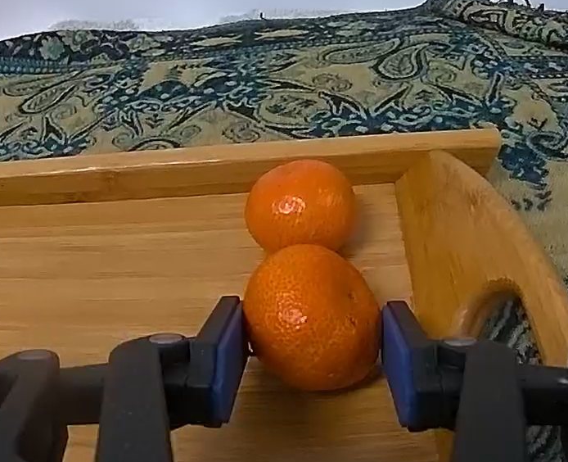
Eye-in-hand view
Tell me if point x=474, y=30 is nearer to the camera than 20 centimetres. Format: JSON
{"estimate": false}

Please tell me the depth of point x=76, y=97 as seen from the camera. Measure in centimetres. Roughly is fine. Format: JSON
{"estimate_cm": 37}

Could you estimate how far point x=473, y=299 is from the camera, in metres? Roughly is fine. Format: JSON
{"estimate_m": 0.17}

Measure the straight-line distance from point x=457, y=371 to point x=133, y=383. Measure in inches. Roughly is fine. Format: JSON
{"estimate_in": 2}

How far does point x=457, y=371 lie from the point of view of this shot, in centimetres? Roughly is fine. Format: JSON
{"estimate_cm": 10}

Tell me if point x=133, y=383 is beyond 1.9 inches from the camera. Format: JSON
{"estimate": true}

